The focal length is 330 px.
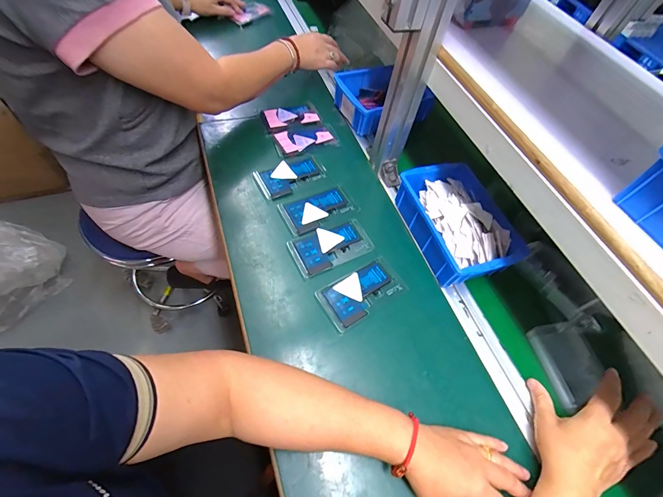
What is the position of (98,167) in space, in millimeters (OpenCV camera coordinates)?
(-416, -144, 582)

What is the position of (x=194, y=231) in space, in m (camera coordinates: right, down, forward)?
(-0.299, -0.037, 0.711)

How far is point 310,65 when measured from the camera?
699 millimetres

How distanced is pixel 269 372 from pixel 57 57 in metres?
0.475

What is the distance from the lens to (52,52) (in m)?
0.402

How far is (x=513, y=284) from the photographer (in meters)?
0.522

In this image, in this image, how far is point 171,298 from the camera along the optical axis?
1.065m

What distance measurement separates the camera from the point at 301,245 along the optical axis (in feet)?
1.687

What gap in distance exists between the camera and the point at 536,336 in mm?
470

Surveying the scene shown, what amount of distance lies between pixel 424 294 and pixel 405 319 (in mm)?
56

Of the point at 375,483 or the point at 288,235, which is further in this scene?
the point at 288,235

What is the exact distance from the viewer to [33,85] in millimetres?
460

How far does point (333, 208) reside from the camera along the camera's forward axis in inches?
22.06

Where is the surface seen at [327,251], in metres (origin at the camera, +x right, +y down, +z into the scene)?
(-0.006, 0.005, 0.512)

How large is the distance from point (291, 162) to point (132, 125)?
0.886 feet

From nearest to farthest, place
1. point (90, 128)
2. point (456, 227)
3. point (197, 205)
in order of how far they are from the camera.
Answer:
point (456, 227)
point (90, 128)
point (197, 205)

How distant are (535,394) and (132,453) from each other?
0.459 meters

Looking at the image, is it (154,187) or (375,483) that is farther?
(154,187)

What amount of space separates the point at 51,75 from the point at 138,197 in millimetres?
235

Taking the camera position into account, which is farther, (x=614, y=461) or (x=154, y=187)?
(x=154, y=187)

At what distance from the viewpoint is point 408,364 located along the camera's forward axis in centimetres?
43.7

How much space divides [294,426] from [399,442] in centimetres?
11.0

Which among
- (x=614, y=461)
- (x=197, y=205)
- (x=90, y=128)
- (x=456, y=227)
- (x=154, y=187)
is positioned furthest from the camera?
(x=197, y=205)
